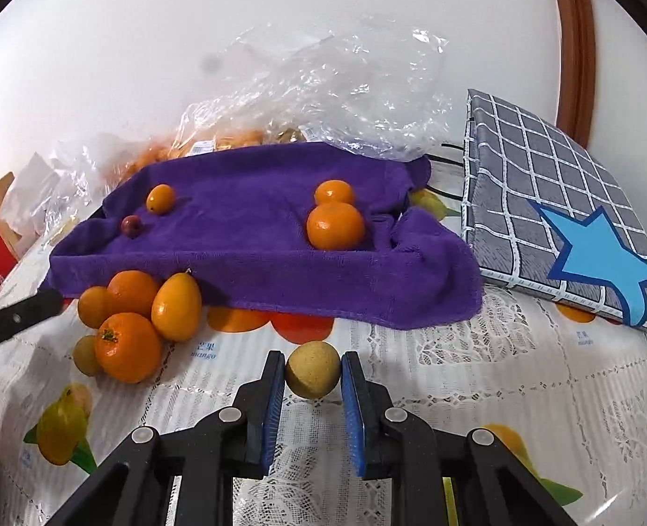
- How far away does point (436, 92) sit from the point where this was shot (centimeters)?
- Maybe 26.1 centimeters.
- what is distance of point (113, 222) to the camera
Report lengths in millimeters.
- I'd say 258 millimeters.
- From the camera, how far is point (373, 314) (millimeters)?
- The camera is 160 millimeters from point (373, 314).
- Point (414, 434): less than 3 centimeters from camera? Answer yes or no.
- No.
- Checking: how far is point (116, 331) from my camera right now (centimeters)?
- About 12.4 centimeters.
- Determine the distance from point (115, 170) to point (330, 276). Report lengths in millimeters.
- Close to 426 millimeters.
